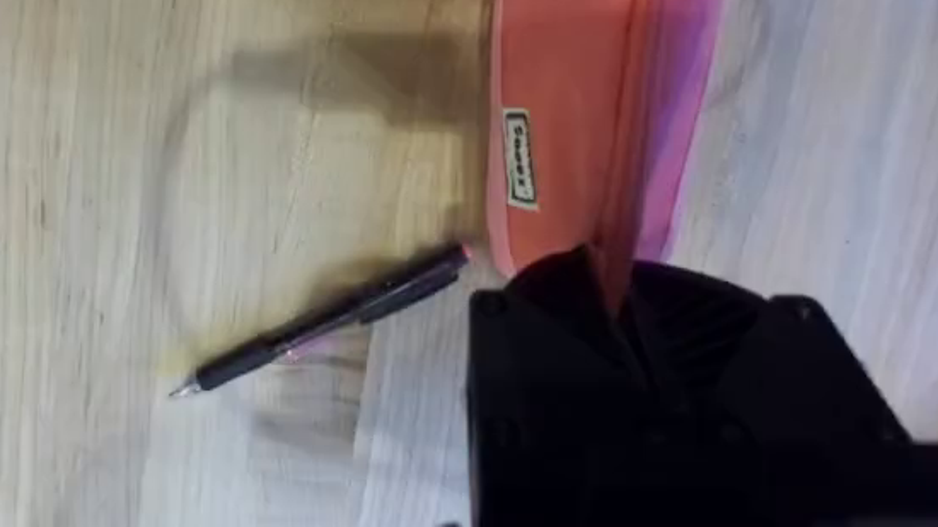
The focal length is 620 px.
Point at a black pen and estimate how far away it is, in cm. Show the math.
Position in the image: (425, 277)
Edges: (177, 396), (468, 255)
Size in the image = sqrt((468 - 177)^2 + (396 - 255)^2) = 323 px
Physical size: about 14.5 cm
Distance from the camera = focal length * physical size / size in the image = 620 * 14.5 / 323 = 27.8 cm
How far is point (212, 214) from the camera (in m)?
0.268
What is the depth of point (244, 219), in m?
0.268
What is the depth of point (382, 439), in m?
0.283
